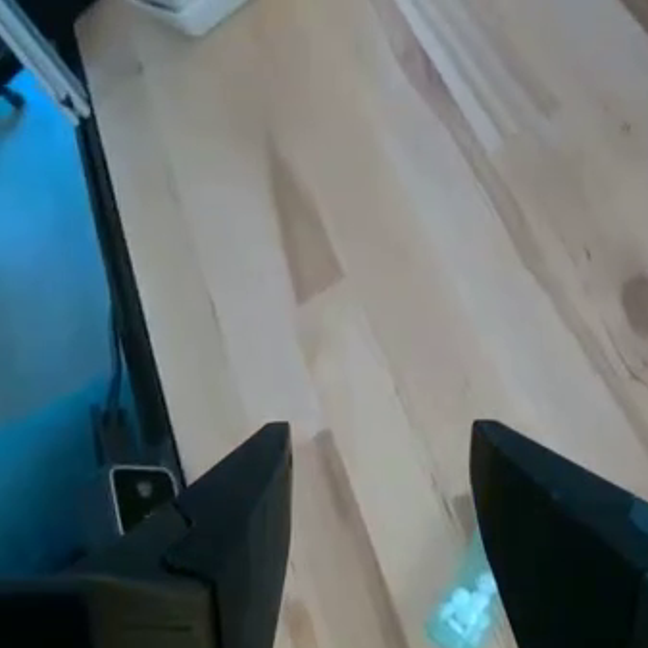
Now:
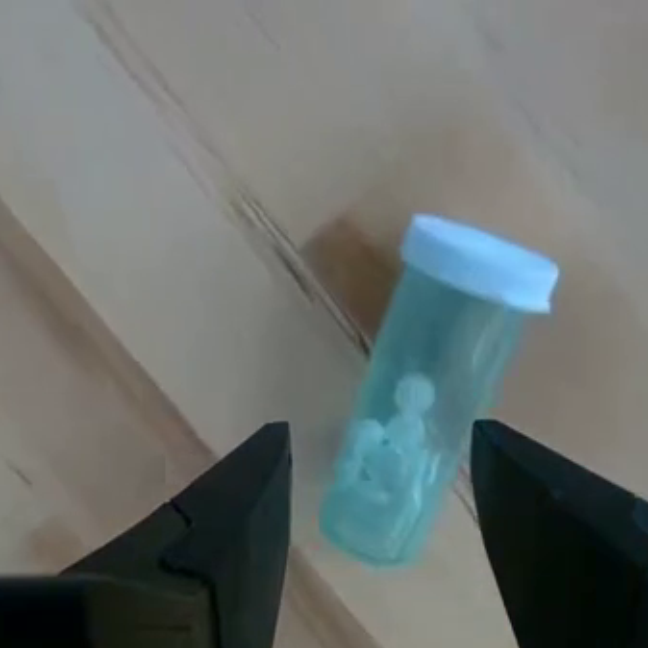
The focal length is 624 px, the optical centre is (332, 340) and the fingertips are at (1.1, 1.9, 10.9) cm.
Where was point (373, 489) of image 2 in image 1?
[458, 623]
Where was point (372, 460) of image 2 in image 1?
[460, 610]
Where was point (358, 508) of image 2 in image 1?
[447, 630]
